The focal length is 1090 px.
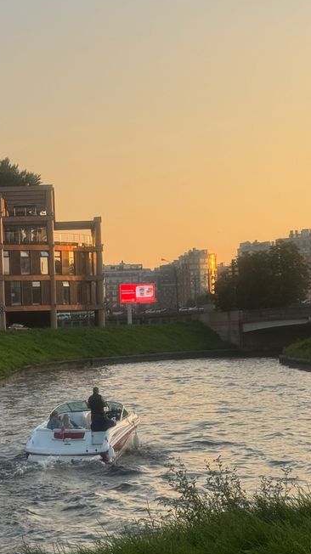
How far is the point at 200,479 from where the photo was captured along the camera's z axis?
68.8 feet

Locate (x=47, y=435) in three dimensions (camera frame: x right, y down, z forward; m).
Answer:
(-2.52, 3.68, 24.99)

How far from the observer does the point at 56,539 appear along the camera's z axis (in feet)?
51.0

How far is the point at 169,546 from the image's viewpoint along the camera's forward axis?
969 centimetres

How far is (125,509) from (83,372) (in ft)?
188

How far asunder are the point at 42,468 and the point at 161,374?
43.8 meters

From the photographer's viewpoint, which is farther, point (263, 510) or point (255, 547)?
point (263, 510)

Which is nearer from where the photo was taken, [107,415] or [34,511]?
[34,511]

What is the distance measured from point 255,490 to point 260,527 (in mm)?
8526

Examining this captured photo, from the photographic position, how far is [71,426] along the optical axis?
26146 mm

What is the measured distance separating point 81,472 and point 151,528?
11.6m

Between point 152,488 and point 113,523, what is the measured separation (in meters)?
4.15

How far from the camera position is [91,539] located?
15276 millimetres

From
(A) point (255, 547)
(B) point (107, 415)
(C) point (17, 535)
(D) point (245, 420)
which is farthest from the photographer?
(D) point (245, 420)

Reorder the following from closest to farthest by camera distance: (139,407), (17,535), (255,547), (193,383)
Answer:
(255,547) → (17,535) → (139,407) → (193,383)

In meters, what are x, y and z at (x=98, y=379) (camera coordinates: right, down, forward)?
(-3.42, 6.21, 65.51)

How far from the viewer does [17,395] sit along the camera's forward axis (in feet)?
168

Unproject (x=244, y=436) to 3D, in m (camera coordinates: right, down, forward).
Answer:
(2.44, 4.37, 29.66)

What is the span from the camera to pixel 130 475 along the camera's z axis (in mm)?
22907

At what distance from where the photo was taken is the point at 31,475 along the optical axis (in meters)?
23.2

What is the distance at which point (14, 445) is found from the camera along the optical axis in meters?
28.7

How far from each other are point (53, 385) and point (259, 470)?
1456 inches

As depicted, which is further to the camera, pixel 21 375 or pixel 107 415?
pixel 21 375
